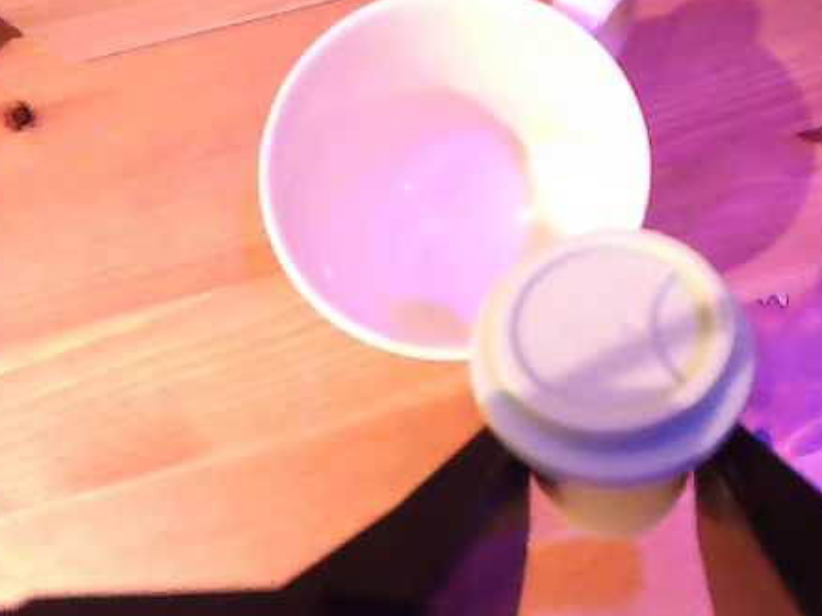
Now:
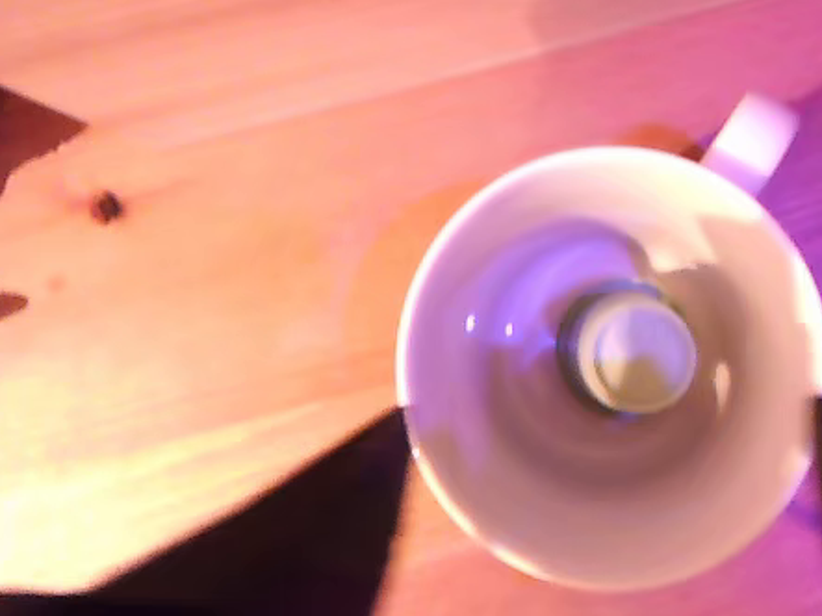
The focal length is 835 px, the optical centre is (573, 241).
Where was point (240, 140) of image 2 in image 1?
[148, 53]
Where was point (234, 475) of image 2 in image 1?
[132, 359]
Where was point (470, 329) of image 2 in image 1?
[348, 186]
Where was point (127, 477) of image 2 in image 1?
[27, 363]
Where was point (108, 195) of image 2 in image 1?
[21, 105]
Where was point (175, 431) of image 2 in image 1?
[76, 319]
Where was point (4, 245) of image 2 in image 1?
out of view
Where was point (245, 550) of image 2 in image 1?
on the gripper
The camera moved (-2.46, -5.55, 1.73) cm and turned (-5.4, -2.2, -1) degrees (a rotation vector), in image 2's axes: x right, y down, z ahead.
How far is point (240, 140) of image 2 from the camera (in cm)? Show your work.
In image 1: (148, 53)
Lens distortion: small
Corrected for the turn = (148, 53) rotated by (5.4, 2.2, 1) degrees = (181, -35)
Shift in y = -35 − 140 = -175 px
Pixels from centre = -35 − 241 = -276 px
Depth = (focal length × move down − pixels from centre × move ahead) ÷ shift = (835 × (-5.55) − (-276) × 1.73) ÷ (-175) = (-4634.25 − (-477.48)) ÷ (-175) = -4156.77 ÷ (-175) = 23.8 cm
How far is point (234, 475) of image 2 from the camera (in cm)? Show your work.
In image 1: (132, 359)
Lens distortion: small
Corrected for the turn = (132, 359) rotated by (5.4, 2.2, 1) degrees = (174, 271)
Shift in y = 271 − 475 = -204 px
Pixels from centre = 271 − 241 = 30 px
Depth = (focal length × move down − pixels from centre × move ahead) ÷ shift = (835 × (-5.55) − 30 × 1.73) ÷ (-204) = (-4634.25 − 51.9) ÷ (-204) = -4686.15 ÷ (-204) = 23.0 cm
